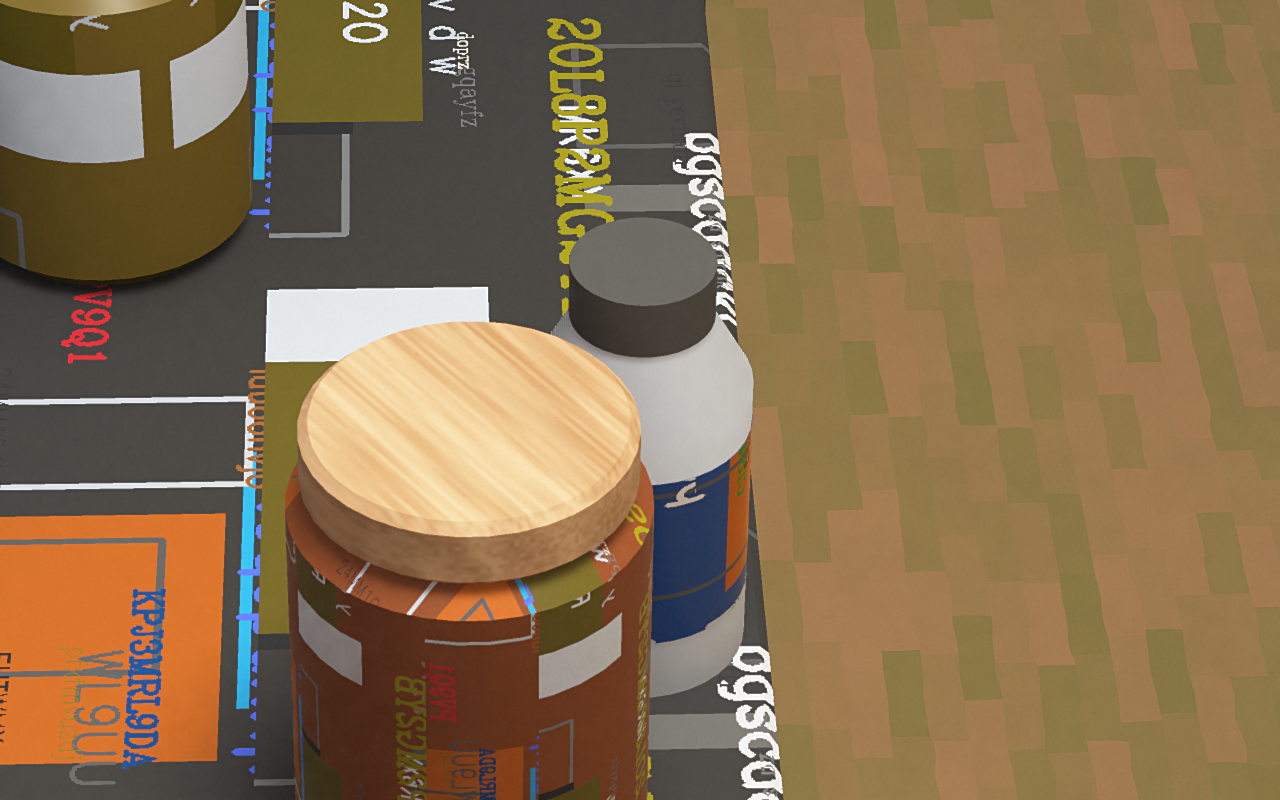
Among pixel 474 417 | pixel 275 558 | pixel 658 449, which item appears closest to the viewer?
pixel 474 417

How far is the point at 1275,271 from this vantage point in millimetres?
2427

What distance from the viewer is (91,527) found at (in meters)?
1.058

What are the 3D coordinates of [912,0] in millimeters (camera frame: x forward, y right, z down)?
(2616, 147, -216)

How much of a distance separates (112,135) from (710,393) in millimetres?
186

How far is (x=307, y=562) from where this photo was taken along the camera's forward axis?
35.94 inches

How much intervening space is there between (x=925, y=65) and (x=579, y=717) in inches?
65.67

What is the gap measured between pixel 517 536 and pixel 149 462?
0.203m

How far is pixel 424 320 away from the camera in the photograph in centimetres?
111.8

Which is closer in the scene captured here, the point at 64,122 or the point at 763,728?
the point at 763,728

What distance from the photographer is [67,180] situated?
1101 millimetres

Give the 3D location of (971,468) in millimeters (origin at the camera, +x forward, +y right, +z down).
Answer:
(2299, 158, 33)

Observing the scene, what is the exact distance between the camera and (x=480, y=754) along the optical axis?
3.020ft

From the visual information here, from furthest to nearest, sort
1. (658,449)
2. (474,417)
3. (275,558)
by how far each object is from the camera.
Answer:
(275,558) → (658,449) → (474,417)

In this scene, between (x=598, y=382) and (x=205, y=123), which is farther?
(x=205, y=123)

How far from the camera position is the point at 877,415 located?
2.330 metres

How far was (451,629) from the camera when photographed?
2.956 feet

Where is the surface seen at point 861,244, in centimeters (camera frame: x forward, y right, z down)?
(243.9, 11.2, -7.8)

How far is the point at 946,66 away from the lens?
2.567 metres

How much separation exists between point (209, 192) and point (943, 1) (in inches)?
60.23

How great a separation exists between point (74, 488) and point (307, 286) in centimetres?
8.9

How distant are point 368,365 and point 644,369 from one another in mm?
69
